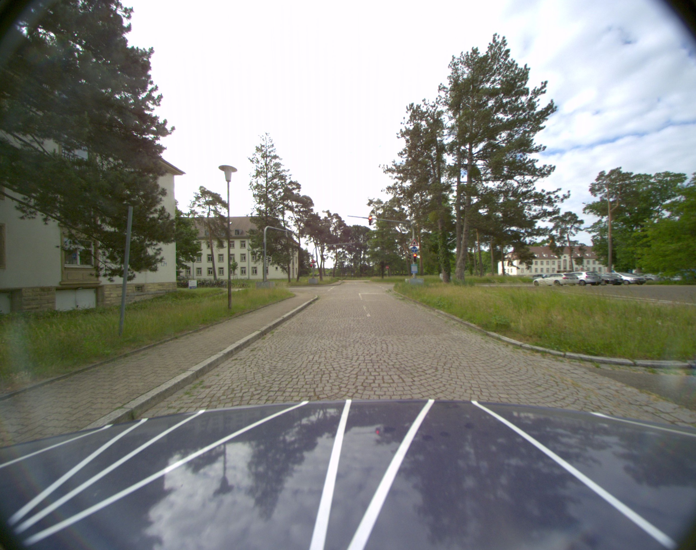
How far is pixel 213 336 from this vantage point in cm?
659

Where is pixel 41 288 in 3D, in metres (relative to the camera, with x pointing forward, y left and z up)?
(13.65, 17.22, -0.62)

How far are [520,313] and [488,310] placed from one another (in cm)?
127

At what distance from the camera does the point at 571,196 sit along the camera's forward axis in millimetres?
18548

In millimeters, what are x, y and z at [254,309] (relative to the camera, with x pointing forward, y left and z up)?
(10758, 4177, -1400)

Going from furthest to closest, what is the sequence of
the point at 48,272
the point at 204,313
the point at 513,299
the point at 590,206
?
1. the point at 590,206
2. the point at 48,272
3. the point at 513,299
4. the point at 204,313

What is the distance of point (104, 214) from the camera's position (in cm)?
912

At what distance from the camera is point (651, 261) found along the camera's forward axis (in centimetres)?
2619

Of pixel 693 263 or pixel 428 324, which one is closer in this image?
pixel 428 324

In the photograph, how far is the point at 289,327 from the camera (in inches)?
330

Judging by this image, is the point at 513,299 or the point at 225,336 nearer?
the point at 225,336

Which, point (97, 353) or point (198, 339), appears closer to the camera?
point (97, 353)

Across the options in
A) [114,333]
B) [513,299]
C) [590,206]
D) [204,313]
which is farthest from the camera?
[590,206]

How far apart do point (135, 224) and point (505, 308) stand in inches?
562

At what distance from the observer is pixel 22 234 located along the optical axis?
12.9m

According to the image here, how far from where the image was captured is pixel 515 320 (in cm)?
699

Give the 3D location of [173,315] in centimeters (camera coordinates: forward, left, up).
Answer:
(810, 584, -123)

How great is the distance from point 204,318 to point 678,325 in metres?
12.5

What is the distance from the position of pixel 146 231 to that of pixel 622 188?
251 feet

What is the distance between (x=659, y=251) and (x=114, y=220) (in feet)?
147

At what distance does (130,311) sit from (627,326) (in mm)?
15113

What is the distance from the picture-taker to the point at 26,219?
1140cm

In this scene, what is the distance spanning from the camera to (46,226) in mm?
13905
